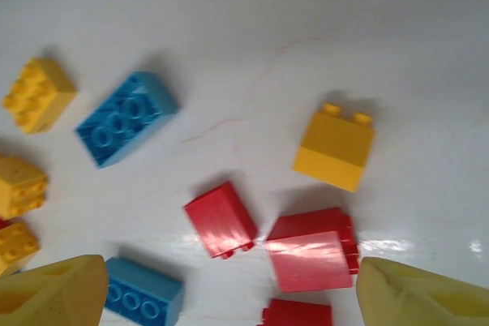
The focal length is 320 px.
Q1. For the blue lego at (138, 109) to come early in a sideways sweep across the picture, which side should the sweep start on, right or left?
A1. Left.

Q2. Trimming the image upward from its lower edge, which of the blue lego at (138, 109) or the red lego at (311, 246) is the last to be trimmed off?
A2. The blue lego.

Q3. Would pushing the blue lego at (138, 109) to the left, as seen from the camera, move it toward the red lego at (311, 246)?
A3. No.

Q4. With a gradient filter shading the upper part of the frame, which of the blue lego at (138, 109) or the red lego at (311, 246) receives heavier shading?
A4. The blue lego.

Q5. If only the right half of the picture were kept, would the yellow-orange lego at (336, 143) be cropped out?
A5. No.

